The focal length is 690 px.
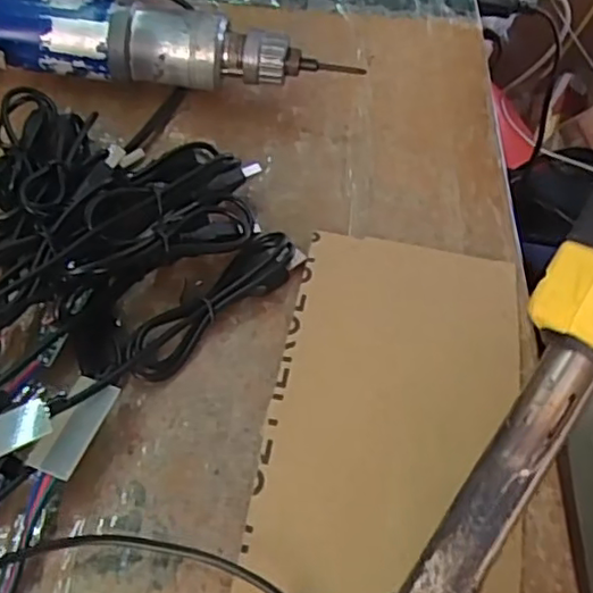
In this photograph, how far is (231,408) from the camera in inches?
9.85

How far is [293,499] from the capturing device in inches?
9.09

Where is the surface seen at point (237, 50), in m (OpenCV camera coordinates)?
(-0.028, -0.118, 0.323)

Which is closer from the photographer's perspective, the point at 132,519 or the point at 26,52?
the point at 132,519

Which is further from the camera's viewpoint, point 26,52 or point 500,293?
point 26,52

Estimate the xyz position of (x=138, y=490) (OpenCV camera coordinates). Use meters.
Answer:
(-0.053, 0.064, 0.231)

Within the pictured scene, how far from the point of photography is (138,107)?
13.37 inches

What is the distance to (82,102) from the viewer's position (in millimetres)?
342

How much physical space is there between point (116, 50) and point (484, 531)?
0.840 feet

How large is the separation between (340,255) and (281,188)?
4.8 cm

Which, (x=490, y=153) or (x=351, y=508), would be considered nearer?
(x=351, y=508)

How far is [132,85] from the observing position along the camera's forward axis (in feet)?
1.093

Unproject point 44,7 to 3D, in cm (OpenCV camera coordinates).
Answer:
(-11.8, -13.5, 30.9)

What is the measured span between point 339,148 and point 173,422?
156 mm

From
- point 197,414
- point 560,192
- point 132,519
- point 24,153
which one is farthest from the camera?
point 560,192

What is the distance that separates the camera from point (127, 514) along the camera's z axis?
226mm

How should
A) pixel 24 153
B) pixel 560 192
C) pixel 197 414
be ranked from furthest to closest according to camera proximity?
pixel 560 192 → pixel 24 153 → pixel 197 414

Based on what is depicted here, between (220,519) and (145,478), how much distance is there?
29 mm

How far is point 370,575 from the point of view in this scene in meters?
0.219

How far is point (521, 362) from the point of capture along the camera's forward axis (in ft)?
0.881

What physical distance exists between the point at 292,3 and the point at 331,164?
0.134m

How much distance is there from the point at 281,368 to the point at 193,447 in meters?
0.042

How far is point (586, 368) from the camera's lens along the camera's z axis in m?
0.180
